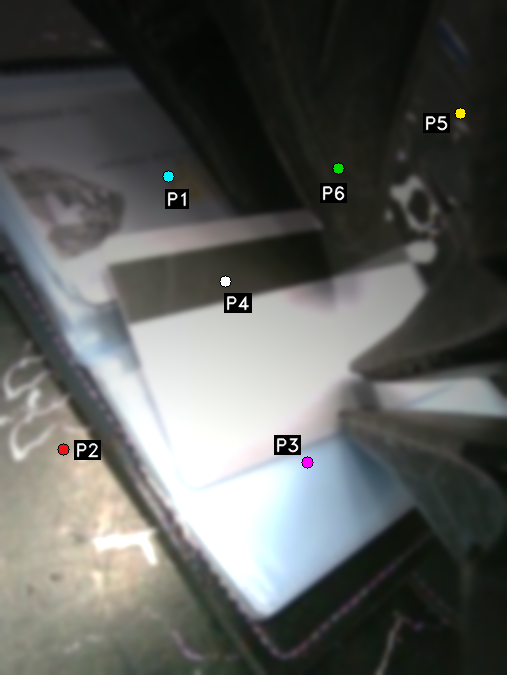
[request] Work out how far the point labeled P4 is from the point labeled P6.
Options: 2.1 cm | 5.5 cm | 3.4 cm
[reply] 3.4 cm
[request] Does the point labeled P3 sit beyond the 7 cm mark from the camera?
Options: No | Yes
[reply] Yes
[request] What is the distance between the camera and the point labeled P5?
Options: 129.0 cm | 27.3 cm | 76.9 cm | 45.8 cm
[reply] 27.3 cm
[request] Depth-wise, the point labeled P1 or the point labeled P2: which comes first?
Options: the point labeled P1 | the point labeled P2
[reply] the point labeled P2
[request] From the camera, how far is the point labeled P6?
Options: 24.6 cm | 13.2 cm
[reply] 13.2 cm
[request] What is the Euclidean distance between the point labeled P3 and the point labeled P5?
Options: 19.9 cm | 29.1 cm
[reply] 19.9 cm
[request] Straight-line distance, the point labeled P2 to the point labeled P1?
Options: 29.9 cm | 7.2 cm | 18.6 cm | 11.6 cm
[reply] 7.2 cm
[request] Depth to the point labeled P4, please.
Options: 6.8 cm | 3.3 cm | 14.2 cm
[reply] 14.2 cm
